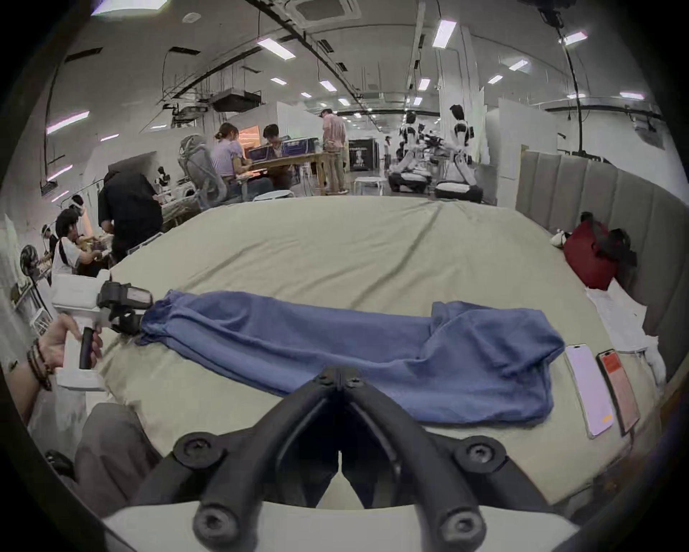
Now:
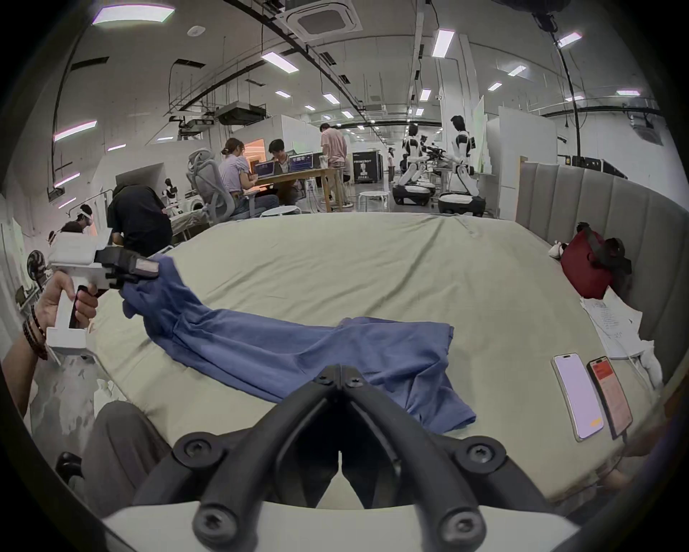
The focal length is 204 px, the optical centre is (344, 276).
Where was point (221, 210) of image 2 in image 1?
[213, 195]
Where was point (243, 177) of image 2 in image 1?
[236, 162]
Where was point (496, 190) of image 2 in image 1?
[493, 180]
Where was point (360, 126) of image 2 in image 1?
[356, 114]
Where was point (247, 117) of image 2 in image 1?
[241, 104]
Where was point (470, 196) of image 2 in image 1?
[468, 185]
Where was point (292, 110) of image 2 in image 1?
[288, 97]
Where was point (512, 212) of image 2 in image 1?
[512, 200]
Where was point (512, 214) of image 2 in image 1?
[512, 203]
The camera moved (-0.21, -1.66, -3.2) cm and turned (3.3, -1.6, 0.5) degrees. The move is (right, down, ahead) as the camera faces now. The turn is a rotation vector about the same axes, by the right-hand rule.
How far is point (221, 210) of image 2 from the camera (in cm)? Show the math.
In image 1: (213, 195)
Lens distortion: too large to triangulate
Depth by eye ≈ 162.5 cm
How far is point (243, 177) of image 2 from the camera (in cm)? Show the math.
In image 1: (236, 162)
Lens distortion: too large to triangulate
Depth by eye ≈ 169.1 cm
